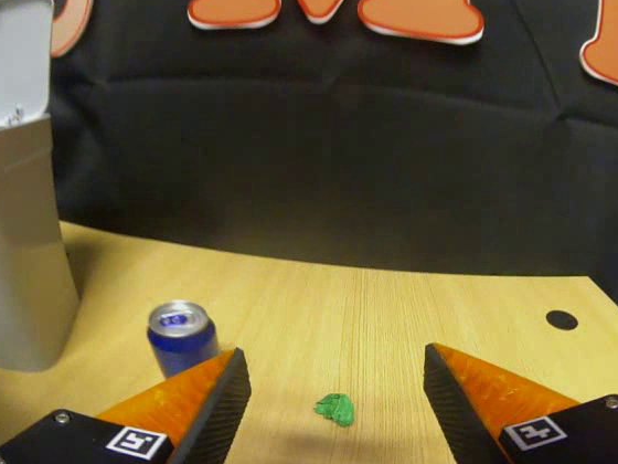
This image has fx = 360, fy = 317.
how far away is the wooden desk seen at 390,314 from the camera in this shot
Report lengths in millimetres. Approx. 466 mm
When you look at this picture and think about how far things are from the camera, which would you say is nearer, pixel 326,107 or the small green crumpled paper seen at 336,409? The small green crumpled paper seen at 336,409
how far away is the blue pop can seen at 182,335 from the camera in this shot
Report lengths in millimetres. Approx. 252 mm
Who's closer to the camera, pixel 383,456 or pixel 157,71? Pixel 383,456
